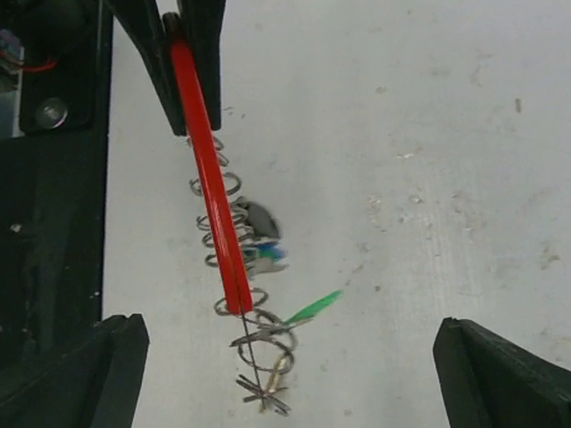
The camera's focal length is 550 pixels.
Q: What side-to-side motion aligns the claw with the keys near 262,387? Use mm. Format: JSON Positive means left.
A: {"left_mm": 25}
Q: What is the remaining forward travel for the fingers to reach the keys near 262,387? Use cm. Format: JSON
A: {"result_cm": 11.2}
